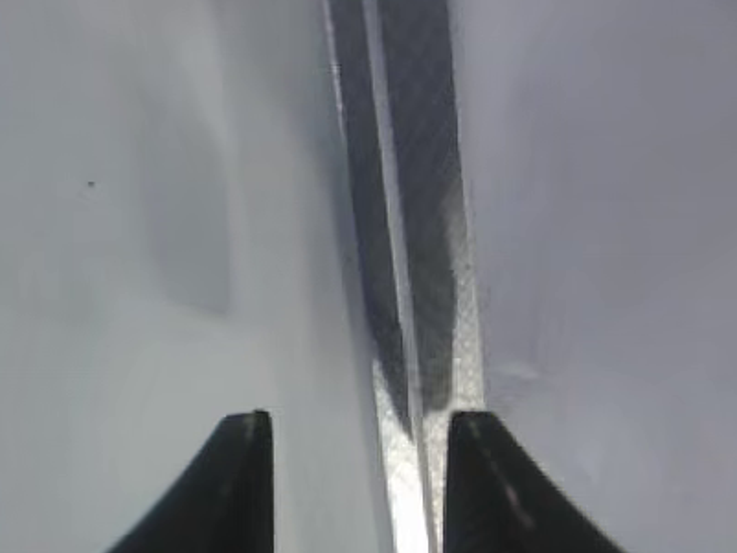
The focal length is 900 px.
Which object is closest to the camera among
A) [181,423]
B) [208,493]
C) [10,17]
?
[208,493]

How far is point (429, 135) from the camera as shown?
0.126 meters

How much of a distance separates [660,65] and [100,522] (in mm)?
110

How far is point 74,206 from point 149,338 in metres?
0.023

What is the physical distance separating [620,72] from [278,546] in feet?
0.300

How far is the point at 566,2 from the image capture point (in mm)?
120

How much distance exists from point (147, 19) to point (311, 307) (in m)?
0.047

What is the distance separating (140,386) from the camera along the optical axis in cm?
13.8

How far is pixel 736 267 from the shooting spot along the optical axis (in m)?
0.136

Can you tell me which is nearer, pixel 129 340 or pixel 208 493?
pixel 208 493

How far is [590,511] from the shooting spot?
15.1 centimetres

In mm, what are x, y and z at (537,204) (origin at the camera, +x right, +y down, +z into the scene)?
(24, -10, 130)

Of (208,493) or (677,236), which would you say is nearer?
(208,493)

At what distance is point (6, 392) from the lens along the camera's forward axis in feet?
0.451

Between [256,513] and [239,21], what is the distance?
0.207 ft

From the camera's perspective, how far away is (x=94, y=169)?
0.411 ft

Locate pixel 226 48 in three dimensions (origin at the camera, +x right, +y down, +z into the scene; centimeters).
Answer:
(-1.9, -3.1, 12.0)

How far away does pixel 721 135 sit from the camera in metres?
0.128

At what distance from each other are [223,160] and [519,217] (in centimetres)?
4.3

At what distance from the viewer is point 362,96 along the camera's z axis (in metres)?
0.123

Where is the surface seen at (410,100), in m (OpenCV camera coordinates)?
(0.006, -0.024, 0.124)

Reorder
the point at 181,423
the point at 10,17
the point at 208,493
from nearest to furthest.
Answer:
1. the point at 208,493
2. the point at 10,17
3. the point at 181,423
